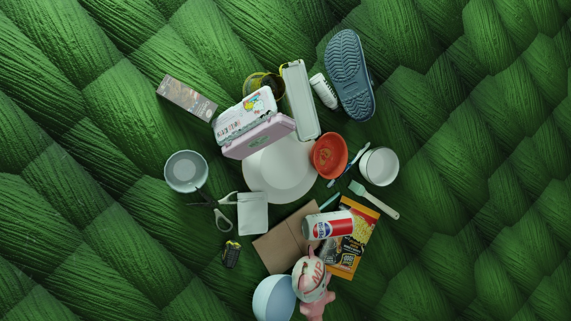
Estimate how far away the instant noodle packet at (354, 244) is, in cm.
120.1
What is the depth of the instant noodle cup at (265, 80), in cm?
102.8
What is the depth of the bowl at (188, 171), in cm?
100.9
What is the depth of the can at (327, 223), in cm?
111.7
